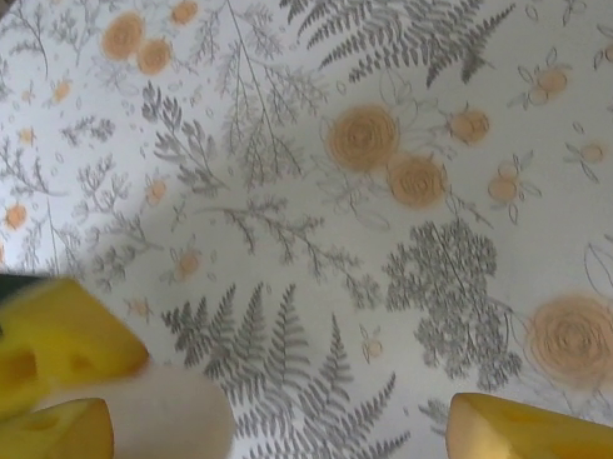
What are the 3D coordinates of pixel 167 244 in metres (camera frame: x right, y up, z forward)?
(-0.091, -0.010, 0.312)

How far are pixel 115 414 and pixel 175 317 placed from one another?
0.20 meters

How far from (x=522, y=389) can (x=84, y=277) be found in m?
0.28

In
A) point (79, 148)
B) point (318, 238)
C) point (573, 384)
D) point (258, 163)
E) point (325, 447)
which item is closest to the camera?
point (573, 384)

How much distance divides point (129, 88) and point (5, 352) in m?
0.28

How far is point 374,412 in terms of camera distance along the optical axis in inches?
9.71

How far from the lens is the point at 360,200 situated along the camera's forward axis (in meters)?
0.27

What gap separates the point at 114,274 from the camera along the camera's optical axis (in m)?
0.32

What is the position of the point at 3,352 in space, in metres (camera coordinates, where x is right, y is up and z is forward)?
(-0.071, -0.029, 0.109)

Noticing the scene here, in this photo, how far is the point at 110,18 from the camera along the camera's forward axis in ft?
1.24

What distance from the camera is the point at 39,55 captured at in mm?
399

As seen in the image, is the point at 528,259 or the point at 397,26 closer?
the point at 528,259

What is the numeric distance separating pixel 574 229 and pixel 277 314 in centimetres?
15.5

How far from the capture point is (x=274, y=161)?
0.30 meters

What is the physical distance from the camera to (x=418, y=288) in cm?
25.3

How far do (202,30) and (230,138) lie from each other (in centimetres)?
9.1

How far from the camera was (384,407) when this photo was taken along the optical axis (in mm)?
245

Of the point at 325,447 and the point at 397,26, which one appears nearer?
the point at 325,447

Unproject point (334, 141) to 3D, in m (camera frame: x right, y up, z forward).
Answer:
(0.016, 0.051, 0.288)

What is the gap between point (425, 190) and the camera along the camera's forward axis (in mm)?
263

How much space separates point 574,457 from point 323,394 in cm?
19.3

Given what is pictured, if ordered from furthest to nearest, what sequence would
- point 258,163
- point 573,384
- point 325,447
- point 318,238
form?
point 258,163 → point 318,238 → point 325,447 → point 573,384

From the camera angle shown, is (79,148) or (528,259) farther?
(79,148)
